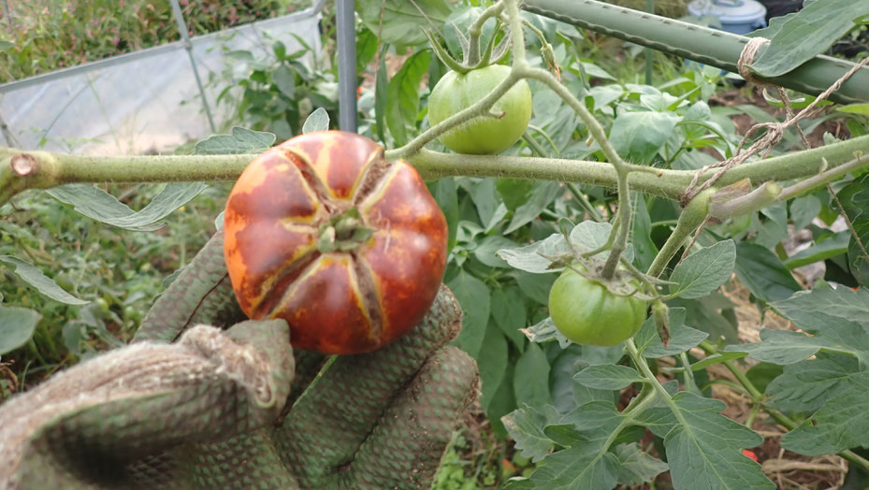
The width across the unripe green tomato at column 481, row 125 works out to 3.7 centimetres.
Looking through the camera, the serrated leaf at column 119, row 210 is about 36.5 centimetres away.
Side to side, the width of the ripe tomato at column 334, row 241 is about 7.2 centimetres.
Of the ripe tomato at column 334, row 241 and the unripe green tomato at column 481, row 125, the camera is farther from the unripe green tomato.
